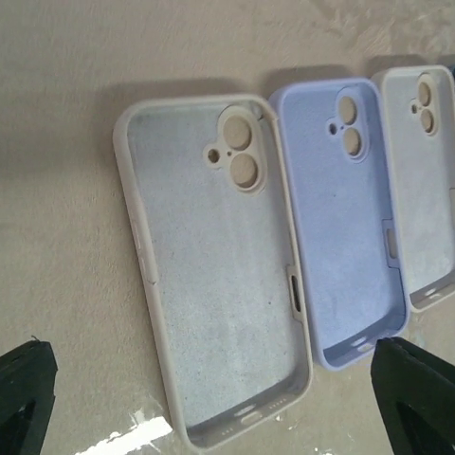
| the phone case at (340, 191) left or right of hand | right |
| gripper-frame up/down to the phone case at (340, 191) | 0.002 meters up |
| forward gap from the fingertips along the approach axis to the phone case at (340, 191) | 0.122 meters |
